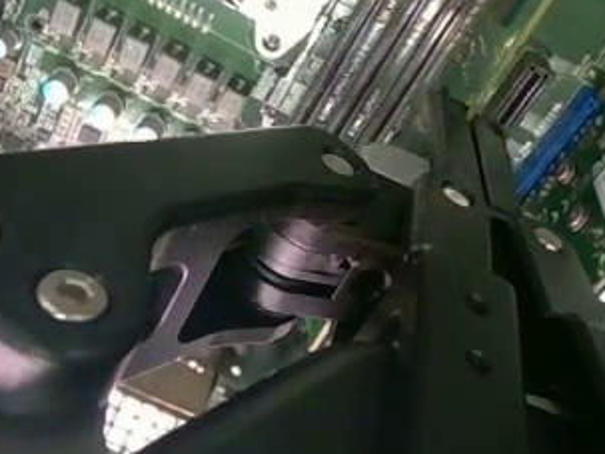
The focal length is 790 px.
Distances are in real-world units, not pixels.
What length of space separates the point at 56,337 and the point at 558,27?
179 millimetres

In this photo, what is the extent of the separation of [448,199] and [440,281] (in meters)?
0.04

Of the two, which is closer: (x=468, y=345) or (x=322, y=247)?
(x=468, y=345)

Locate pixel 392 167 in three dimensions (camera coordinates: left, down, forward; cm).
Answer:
(-1.6, -1.1, 13.9)

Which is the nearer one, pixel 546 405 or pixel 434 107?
pixel 546 405

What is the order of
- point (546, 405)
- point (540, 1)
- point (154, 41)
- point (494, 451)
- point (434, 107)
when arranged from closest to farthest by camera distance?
point (494, 451), point (546, 405), point (434, 107), point (540, 1), point (154, 41)

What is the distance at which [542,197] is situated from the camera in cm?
22.0

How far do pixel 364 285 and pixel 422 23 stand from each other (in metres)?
0.12

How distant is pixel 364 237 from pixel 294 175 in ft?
0.05

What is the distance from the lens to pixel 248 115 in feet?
0.80

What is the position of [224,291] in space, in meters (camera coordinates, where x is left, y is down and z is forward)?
(0.011, 0.009, 0.113)

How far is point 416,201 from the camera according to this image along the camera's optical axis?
0.13 metres

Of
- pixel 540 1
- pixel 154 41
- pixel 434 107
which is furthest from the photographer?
pixel 154 41

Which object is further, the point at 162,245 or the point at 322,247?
the point at 322,247

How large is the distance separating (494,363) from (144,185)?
1.76 inches

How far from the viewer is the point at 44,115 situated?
25.5 cm

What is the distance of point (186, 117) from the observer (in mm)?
247

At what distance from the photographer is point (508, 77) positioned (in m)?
0.22

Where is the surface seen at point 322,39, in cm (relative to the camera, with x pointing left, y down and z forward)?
(-0.6, -5.4, 22.4)

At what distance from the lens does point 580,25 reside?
0.690 feet

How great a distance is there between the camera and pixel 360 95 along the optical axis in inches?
9.12

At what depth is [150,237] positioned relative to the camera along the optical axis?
8.8 centimetres
